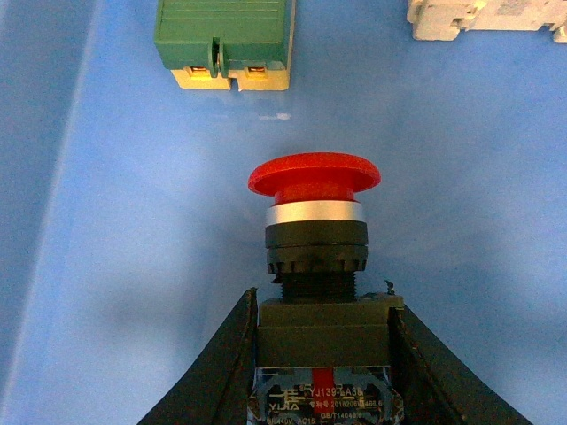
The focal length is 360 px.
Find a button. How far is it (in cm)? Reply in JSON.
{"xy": [314, 180], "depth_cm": 9.0}
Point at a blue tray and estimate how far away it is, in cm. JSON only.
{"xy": [89, 221], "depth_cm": 12.7}
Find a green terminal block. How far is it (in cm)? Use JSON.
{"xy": [223, 44], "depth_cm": 10.6}
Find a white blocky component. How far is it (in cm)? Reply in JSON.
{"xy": [483, 18], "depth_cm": 12.2}
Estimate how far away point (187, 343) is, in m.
0.12
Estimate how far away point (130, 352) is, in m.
0.12
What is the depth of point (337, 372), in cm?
8.0
